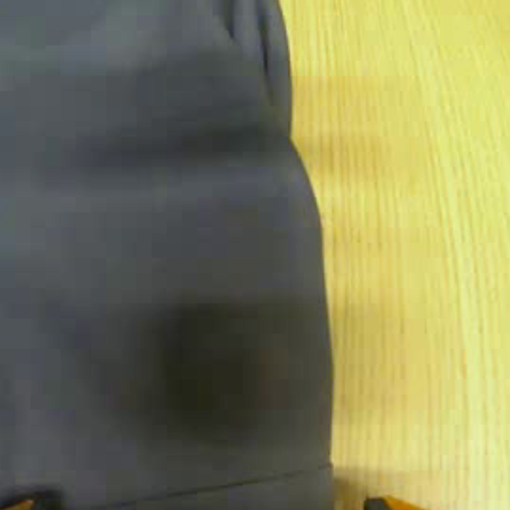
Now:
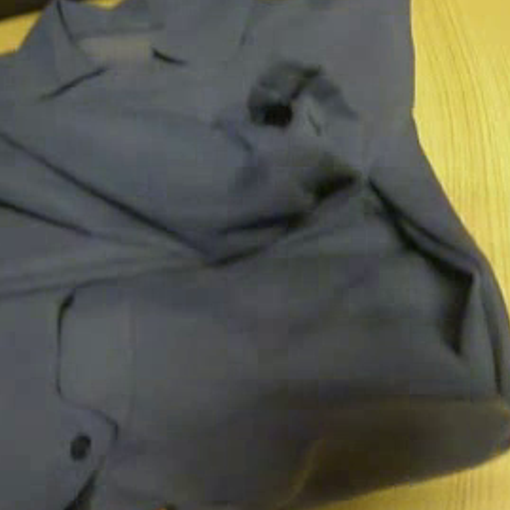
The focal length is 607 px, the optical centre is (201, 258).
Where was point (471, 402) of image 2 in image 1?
[246, 68]
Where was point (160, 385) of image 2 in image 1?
out of view
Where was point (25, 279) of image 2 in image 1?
out of view
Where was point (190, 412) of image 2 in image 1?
out of view
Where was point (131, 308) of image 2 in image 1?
out of view
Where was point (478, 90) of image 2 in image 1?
out of view
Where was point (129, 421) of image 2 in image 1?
out of view
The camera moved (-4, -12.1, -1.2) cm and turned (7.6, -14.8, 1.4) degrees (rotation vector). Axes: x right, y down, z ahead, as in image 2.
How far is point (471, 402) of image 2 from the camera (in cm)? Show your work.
Same point in image 1: (246, 68)
Lens distortion: too large to triangulate
Depth by eye ≈ 22.8 cm
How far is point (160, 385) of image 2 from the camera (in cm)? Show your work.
Same point in image 1: out of view, so can't triangulate
Depth by eye ≈ 28.3 cm
